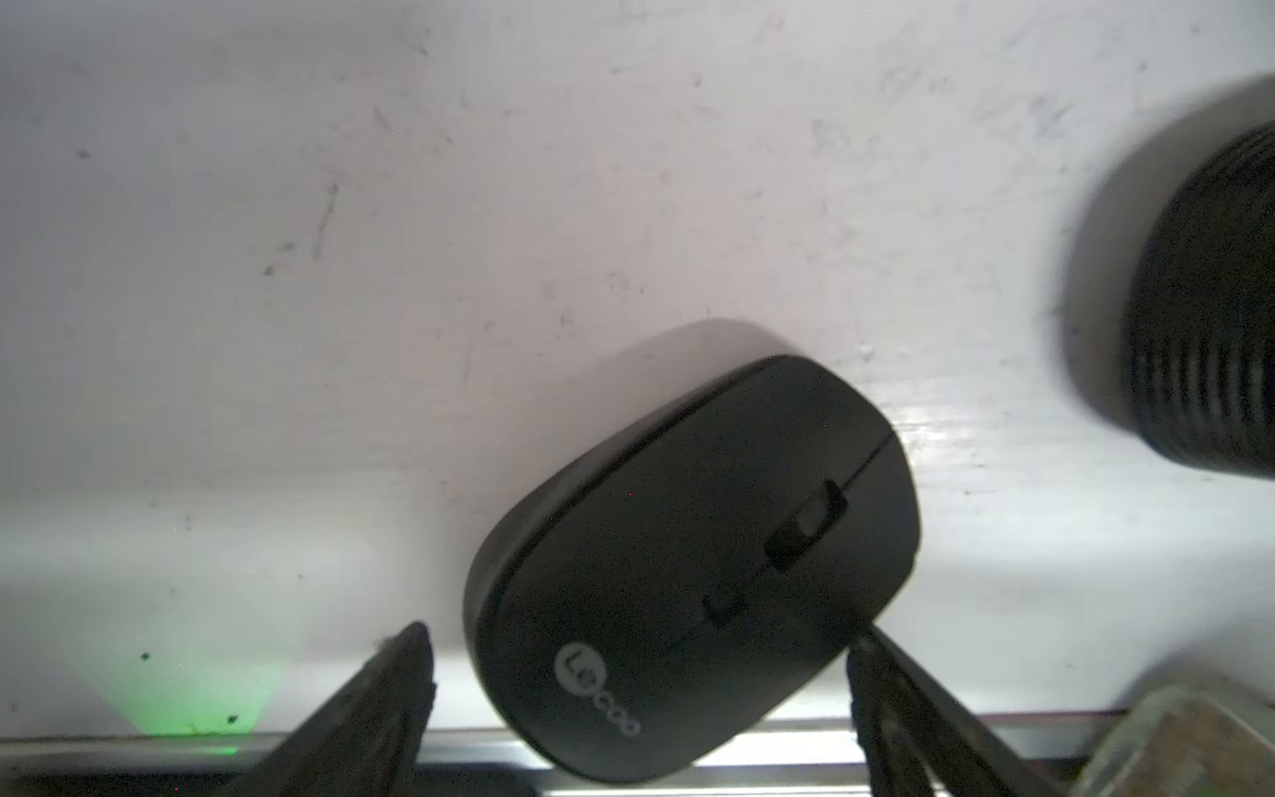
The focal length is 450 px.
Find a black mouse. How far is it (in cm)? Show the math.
Location: (688, 571)
Edges: (493, 703), (897, 439)
Size in pixels = sqrt((897 - 493)**2 + (703 - 439)**2) = 483 px
Actual size ~ 8.7 cm
Distance = focal length * actual size / size in pixels = 450 * 8.7 / 483 = 8.1 cm
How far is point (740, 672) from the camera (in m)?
0.083
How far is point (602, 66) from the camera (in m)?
0.085
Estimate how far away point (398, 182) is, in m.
0.092
